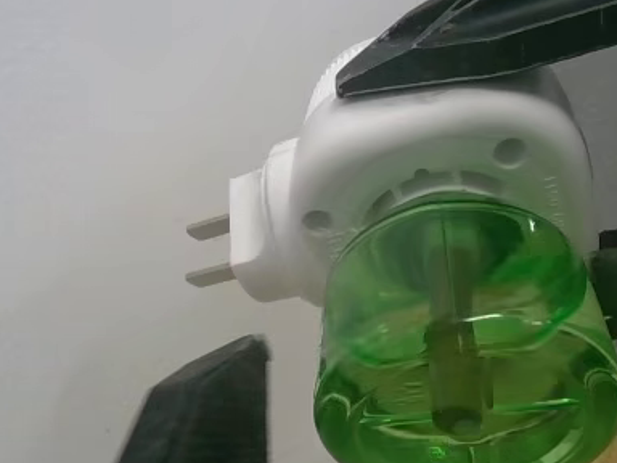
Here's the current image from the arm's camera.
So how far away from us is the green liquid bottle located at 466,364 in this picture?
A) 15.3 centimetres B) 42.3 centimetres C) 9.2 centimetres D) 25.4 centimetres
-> C)
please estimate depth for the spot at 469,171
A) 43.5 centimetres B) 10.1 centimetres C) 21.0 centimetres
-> B)
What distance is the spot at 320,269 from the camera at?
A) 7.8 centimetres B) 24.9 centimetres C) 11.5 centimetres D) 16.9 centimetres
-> C)
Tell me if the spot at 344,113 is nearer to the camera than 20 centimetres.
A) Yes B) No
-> A)
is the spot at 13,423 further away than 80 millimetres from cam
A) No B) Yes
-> B)
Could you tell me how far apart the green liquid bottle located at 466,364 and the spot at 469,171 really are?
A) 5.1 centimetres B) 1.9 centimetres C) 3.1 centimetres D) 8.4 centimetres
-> C)
